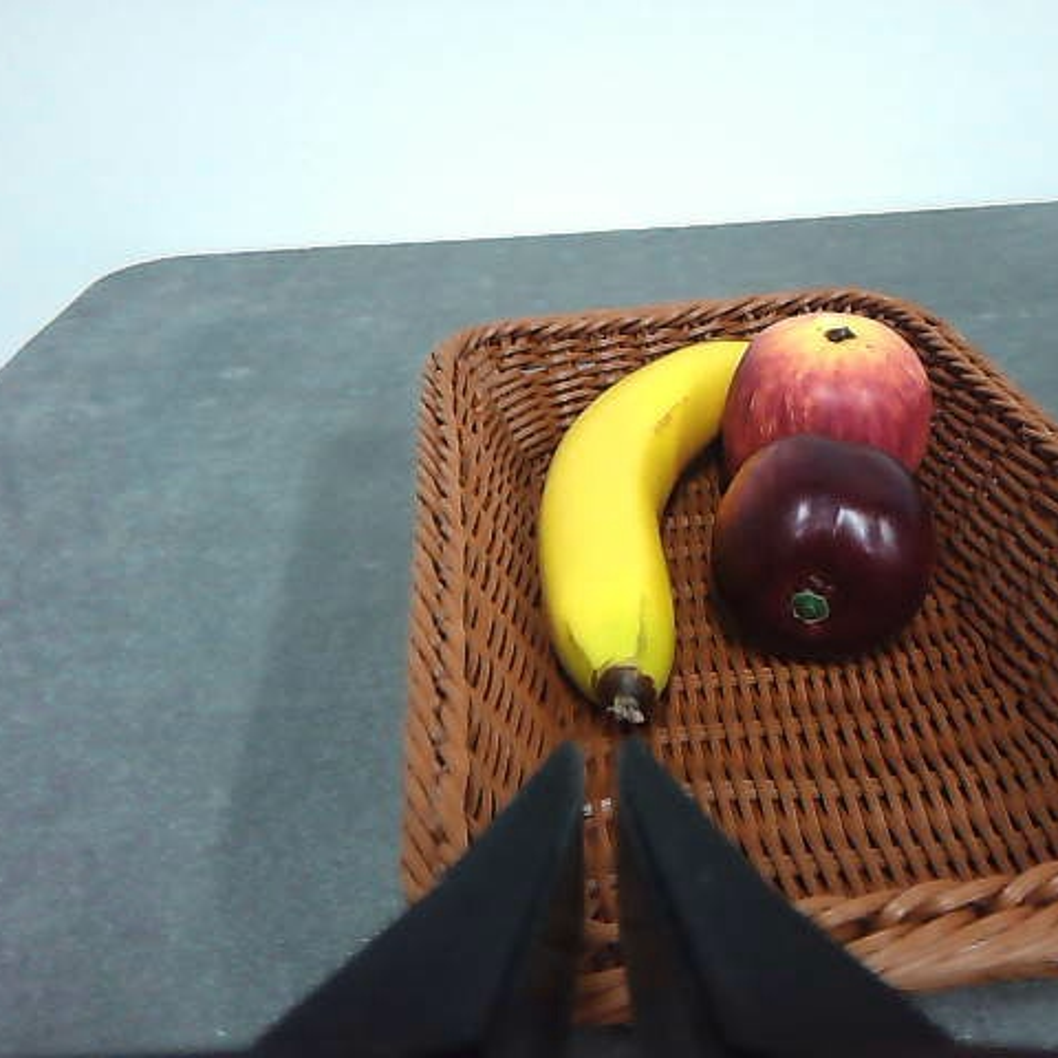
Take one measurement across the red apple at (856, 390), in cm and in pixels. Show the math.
Physical size: about 6.5 cm
Endpoints: (733, 387), (932, 392)
Size in pixels = sqrt((932 - 733)^2 + (392 - 387)^2) = 199 px
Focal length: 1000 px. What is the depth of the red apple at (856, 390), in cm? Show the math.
Depth = focal length * physical size / size in pixels = 1000 * 6.5 / 199 = 32.7 cm
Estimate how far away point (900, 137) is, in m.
0.685
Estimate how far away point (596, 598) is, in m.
0.266
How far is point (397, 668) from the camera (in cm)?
31.6
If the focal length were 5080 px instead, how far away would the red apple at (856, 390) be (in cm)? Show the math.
Depth = focal length * physical size / size in pixels = 5080 * 6.5 / 199 = 165.9 cm
